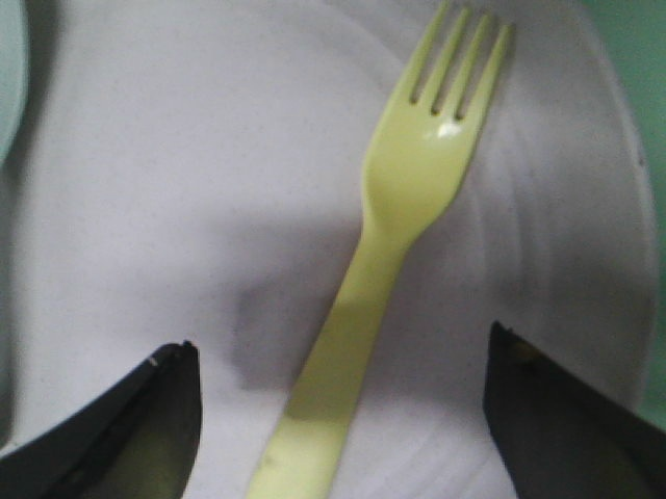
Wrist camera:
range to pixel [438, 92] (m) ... 0.131
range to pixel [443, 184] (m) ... 0.133
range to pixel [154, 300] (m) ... 0.149
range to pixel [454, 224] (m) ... 0.141
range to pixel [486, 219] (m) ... 0.140
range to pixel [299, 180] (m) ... 0.142
